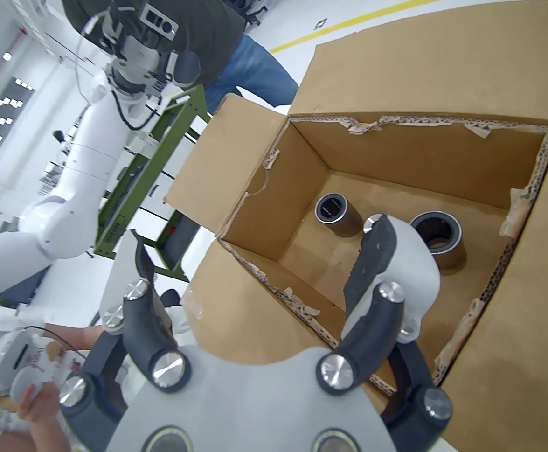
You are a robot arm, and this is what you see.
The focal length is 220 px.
The z-distance from the camera to point 426,377 is 0.073 m.
In camera coordinates, point 290,13 has a depth of 2.463 m.
In this image, the depth of point 343,29 is roughly 1.706 m.
